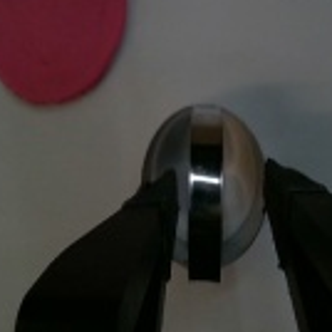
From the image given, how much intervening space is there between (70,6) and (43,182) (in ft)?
0.221

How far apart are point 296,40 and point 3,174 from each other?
157 mm

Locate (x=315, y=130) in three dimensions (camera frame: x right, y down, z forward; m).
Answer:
(0.076, -0.014, 0.189)

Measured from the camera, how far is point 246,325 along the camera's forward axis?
20.0cm

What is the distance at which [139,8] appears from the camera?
0.194 meters

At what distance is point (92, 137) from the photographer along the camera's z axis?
19.9 cm

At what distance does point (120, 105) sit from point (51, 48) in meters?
0.039

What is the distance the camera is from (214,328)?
202 millimetres

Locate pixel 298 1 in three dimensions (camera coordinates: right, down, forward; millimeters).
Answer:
(67, -62, 187)

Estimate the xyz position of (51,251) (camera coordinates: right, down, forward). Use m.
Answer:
(-0.058, 0.032, 0.205)

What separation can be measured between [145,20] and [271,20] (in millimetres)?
64

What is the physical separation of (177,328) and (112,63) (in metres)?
0.107

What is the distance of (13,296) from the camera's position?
0.207 meters

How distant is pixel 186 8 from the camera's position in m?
0.192

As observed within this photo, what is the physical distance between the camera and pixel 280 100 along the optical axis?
190 mm

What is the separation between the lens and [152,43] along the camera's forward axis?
0.194 meters

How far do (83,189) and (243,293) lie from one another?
0.300ft

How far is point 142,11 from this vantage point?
0.636 ft
